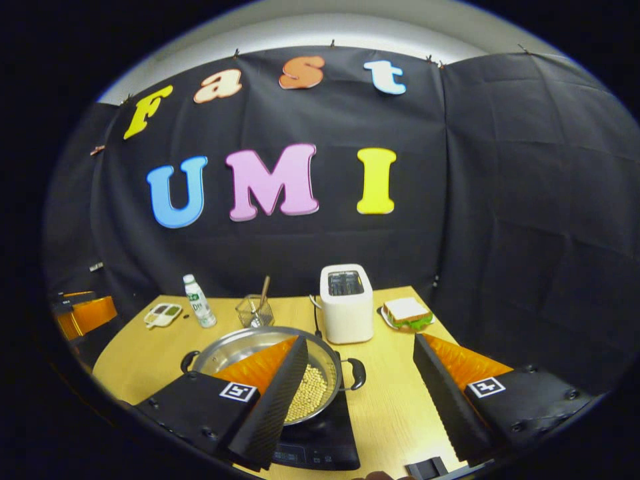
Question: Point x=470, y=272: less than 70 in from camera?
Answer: yes

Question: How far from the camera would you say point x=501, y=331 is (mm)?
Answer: 623

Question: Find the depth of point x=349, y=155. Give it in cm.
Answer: 85.7

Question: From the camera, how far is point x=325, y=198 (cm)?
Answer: 89.0

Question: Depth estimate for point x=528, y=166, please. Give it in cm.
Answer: 49.0

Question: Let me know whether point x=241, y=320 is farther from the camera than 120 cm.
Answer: no

